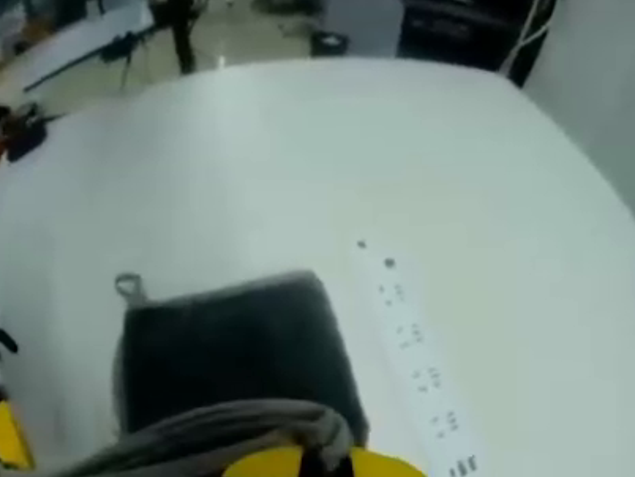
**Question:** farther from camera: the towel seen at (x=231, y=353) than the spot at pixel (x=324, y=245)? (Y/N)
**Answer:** N

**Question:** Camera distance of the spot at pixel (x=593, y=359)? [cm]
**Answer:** I'd say 27.2 centimeters.

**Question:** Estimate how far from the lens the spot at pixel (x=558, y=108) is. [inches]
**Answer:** The spot at pixel (x=558, y=108) sits about 71.7 inches away.

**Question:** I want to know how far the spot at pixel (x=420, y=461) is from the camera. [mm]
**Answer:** I'd say 212 millimeters.

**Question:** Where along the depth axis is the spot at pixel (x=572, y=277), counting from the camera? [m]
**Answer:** Somewhere near 0.340 meters.

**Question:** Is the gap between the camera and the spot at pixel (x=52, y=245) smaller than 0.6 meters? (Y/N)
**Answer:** Y

